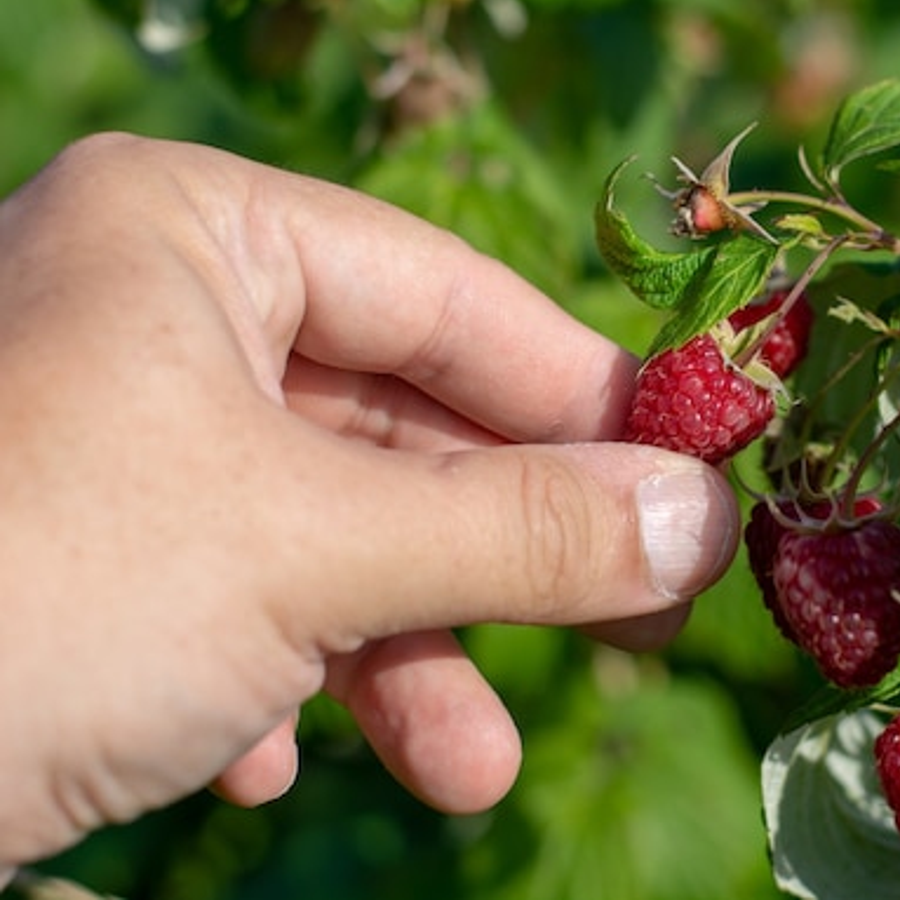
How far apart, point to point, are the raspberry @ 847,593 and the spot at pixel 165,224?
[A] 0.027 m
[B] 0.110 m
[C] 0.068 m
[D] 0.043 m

[B] 0.110 m

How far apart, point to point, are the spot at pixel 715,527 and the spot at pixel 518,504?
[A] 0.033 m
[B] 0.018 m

[A] 0.033 m

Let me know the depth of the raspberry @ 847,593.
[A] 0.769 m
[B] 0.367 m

[B] 0.367 m

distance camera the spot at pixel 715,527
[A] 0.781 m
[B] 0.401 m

[B] 0.401 m

